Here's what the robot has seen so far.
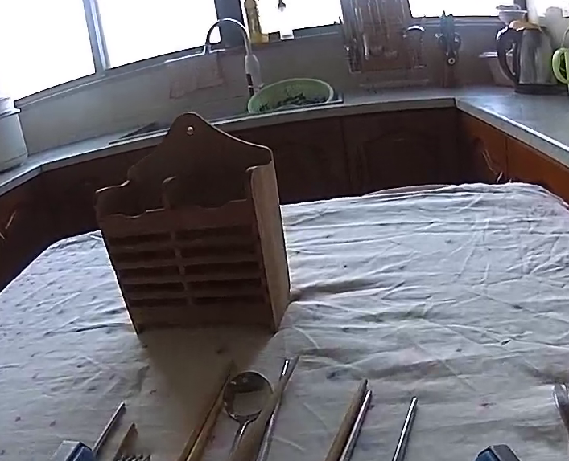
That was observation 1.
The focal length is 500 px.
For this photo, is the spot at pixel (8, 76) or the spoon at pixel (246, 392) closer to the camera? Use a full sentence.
Of the spot at pixel (8, 76) and the spoon at pixel (246, 392), the one in front from the camera's view is the spoon at pixel (246, 392).
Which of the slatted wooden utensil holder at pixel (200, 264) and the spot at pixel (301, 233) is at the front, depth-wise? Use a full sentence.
Of the slatted wooden utensil holder at pixel (200, 264) and the spot at pixel (301, 233), the lower depth value goes to the slatted wooden utensil holder at pixel (200, 264).
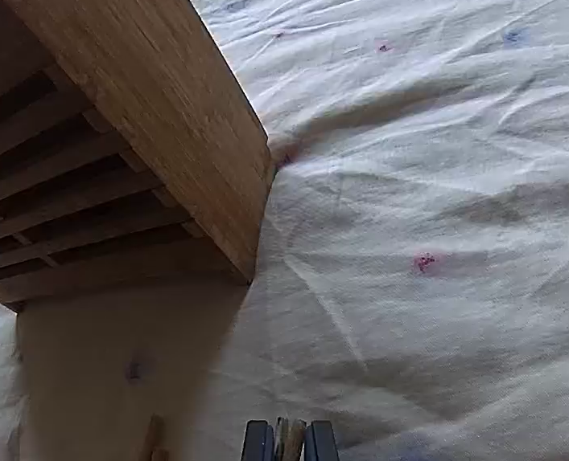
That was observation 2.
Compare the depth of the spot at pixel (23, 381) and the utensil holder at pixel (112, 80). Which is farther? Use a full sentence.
Of the spot at pixel (23, 381) and the utensil holder at pixel (112, 80), the one with the larger depth is the spot at pixel (23, 381).
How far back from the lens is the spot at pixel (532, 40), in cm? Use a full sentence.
The camera is separated from the spot at pixel (532, 40) by 18.0 centimeters.
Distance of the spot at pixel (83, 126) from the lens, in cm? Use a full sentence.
The picture puts the spot at pixel (83, 126) at a depth of 11.8 centimeters.
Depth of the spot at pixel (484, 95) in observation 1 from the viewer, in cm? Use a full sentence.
As far as I can tell, the spot at pixel (484, 95) in observation 1 is 140.7 centimeters from the camera.
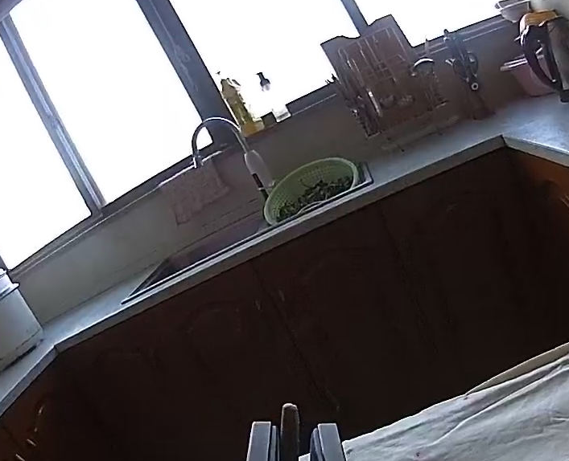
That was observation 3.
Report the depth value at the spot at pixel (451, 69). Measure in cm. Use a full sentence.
As far as I can tell, the spot at pixel (451, 69) is 143.7 centimeters from the camera.
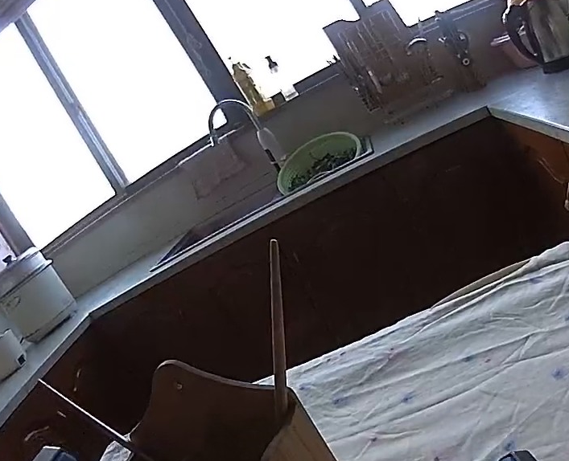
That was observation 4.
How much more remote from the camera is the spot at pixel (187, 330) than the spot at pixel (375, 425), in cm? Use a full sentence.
Relative to the camera, the spot at pixel (187, 330) is deeper than the spot at pixel (375, 425) by 113.8 centimeters.
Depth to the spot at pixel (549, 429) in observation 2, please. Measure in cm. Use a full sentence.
As far as I can tell, the spot at pixel (549, 429) in observation 2 is 9.6 centimeters from the camera.
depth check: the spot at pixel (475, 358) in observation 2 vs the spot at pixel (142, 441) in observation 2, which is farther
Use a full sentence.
As for the spot at pixel (475, 358) in observation 2 and the spot at pixel (142, 441) in observation 2, the farther away is the spot at pixel (142, 441) in observation 2.
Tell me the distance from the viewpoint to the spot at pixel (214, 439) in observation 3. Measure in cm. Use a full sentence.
The spot at pixel (214, 439) in observation 3 appears at a camera distance of 142.2 centimeters.
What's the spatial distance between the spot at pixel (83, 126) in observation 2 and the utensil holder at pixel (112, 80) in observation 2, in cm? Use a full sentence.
The straight-line distance between the spot at pixel (83, 126) in observation 2 and the utensil holder at pixel (112, 80) in observation 2 is 1.4 centimeters.
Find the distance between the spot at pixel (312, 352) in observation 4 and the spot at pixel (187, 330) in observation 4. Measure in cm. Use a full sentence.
The spot at pixel (187, 330) in observation 4 lies at a distance from the spot at pixel (312, 352) in observation 4 of about 40.8 centimeters.
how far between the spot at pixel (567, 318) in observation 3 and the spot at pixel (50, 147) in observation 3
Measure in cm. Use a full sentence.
The spot at pixel (567, 318) in observation 3 and the spot at pixel (50, 147) in observation 3 sit about 208.7 centimeters from each other.
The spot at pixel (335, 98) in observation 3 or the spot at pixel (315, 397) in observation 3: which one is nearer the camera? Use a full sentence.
Out of the spot at pixel (335, 98) in observation 3 and the spot at pixel (315, 397) in observation 3, closest to the camera is the spot at pixel (315, 397) in observation 3.
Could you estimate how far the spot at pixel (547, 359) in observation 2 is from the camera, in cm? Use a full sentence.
The estimated depth of the spot at pixel (547, 359) in observation 2 from the camera is 10.7 centimeters.
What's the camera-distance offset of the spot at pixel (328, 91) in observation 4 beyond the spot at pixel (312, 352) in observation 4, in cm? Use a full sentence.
Behind the spot at pixel (312, 352) in observation 4, at a greater camera distance, sits the spot at pixel (328, 91) in observation 4, by 27.4 centimeters.
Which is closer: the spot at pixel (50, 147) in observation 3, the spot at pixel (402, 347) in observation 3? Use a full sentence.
Comparing the spot at pixel (50, 147) in observation 3 and the spot at pixel (402, 347) in observation 3, the smaller distance from the camera belongs to the spot at pixel (402, 347) in observation 3.
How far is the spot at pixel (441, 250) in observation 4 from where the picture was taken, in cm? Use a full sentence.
From where the picture was taken, the spot at pixel (441, 250) in observation 4 is about 136.8 centimeters away.
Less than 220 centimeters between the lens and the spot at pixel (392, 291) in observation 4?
Yep.
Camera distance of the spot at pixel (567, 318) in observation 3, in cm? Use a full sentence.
Seen from the camera, the spot at pixel (567, 318) in observation 3 lies at a depth of 109.5 centimeters.
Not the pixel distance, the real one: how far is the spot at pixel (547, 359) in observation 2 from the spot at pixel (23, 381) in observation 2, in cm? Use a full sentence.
distance from the spot at pixel (547, 359) in observation 2 to the spot at pixel (23, 381) in observation 2 is roughly 19.6 centimeters
